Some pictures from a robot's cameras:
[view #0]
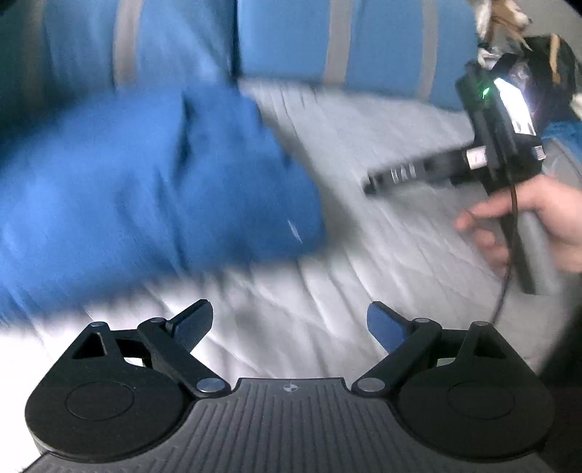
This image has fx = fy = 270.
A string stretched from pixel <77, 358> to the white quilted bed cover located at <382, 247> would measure 0.217m.
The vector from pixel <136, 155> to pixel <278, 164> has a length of 0.122m.
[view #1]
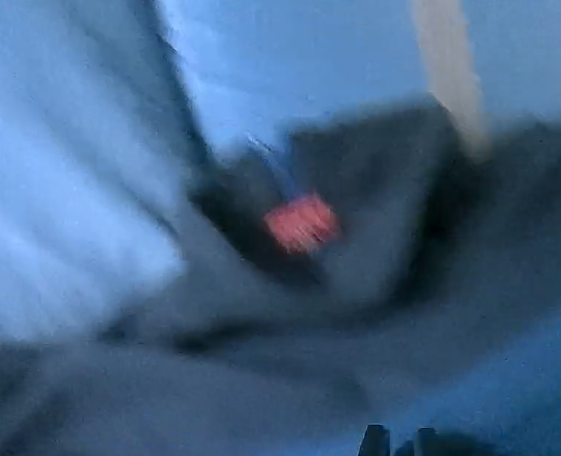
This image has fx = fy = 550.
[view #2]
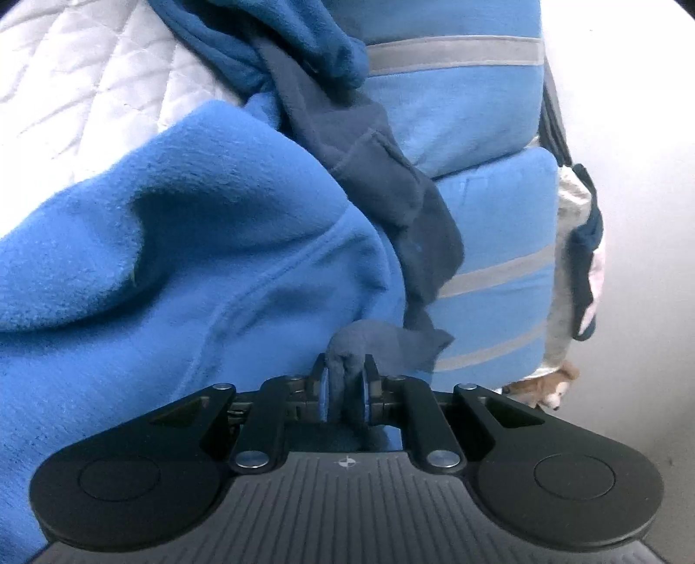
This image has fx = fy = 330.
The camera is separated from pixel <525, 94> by 0.330m.
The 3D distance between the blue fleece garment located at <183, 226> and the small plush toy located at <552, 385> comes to 0.872m.
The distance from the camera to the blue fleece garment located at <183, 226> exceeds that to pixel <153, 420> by 0.032m.
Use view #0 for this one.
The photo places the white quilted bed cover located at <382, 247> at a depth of 0.219m.
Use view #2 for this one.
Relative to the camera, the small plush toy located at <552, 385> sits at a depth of 0.692m.
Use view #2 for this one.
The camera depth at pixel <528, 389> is 0.634m.
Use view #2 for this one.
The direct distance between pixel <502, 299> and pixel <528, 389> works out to 0.308m.
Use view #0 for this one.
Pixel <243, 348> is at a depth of 0.159m.
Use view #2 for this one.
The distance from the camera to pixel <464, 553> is 0.037m.
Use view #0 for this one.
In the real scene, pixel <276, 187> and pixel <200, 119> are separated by 0.120m, point to point.
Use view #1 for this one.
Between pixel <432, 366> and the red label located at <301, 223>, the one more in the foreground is pixel <432, 366>.
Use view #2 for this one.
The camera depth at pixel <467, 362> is 0.546m.
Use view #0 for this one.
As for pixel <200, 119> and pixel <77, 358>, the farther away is pixel <200, 119>.
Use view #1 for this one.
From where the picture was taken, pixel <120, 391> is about 0.234m away.
